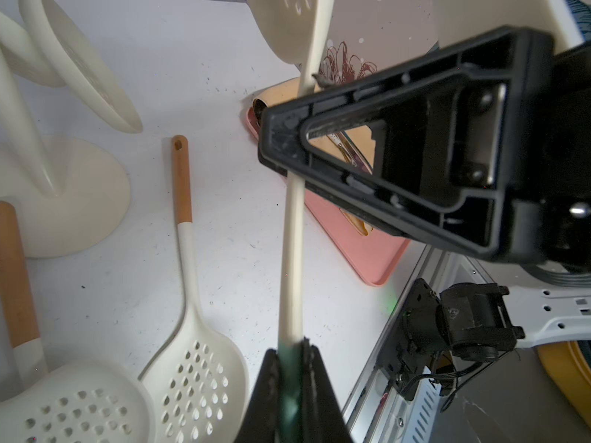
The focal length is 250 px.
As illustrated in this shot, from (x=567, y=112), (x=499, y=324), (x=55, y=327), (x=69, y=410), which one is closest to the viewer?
(x=567, y=112)

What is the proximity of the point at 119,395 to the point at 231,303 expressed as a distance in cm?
13.0

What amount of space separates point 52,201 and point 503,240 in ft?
1.204

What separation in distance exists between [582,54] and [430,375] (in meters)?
0.432

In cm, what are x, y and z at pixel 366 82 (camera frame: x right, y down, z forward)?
(2.2, -4.0, 7.6)

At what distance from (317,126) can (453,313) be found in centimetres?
36.5

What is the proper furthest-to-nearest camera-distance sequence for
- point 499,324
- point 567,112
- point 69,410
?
point 499,324 → point 69,410 → point 567,112

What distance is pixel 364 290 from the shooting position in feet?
1.388

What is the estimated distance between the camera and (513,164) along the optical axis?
0.074 meters

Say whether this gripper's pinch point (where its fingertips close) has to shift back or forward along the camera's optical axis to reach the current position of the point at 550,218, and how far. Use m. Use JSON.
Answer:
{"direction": "back", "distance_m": 0.021}

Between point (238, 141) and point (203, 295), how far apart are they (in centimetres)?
24.3

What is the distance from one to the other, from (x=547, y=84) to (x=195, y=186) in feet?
1.147

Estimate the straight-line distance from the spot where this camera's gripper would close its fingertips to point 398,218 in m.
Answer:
0.063

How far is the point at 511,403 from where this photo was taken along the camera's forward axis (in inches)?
18.81

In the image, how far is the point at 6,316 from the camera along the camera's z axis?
20.2 cm

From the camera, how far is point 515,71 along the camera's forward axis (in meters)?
0.069

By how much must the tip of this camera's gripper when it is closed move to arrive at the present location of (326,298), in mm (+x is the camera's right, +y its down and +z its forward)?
(49, 60, 286)

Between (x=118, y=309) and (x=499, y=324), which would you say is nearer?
(x=118, y=309)

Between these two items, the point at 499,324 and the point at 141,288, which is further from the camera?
the point at 499,324

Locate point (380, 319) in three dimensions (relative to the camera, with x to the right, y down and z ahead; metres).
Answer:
(0.139, 0.151, 0.417)

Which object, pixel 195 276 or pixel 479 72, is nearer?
pixel 479 72

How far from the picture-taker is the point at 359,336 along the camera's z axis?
0.383 metres

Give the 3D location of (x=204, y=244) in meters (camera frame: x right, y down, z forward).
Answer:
(-0.119, 0.027, 0.322)

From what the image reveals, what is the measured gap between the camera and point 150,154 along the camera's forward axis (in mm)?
334

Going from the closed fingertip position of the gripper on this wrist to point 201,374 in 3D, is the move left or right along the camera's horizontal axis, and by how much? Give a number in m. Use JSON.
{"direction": "left", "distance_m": 0.095}

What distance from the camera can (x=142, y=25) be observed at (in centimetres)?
42.0

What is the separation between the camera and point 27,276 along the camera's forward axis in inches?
8.69
